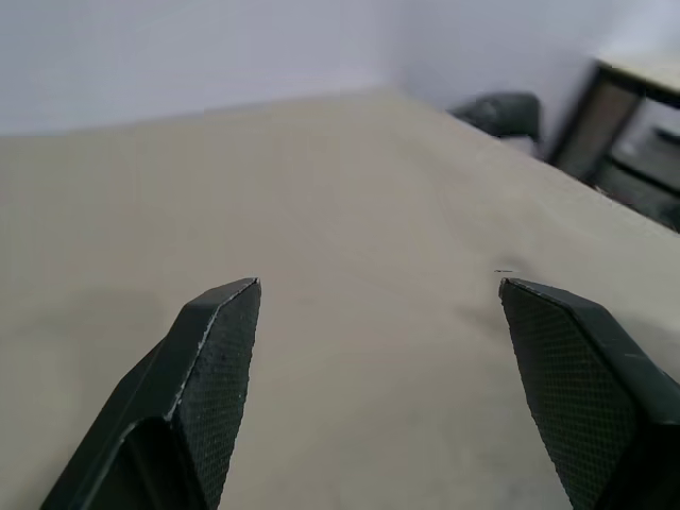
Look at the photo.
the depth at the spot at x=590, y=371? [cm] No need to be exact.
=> about 7 centimetres
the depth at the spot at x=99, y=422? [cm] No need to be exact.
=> about 6 centimetres
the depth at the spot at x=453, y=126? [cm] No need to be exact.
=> about 79 centimetres
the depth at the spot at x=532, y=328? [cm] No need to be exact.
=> about 9 centimetres
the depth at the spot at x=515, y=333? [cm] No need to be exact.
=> about 10 centimetres
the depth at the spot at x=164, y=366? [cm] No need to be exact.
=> about 6 centimetres
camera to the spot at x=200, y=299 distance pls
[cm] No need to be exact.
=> about 8 centimetres
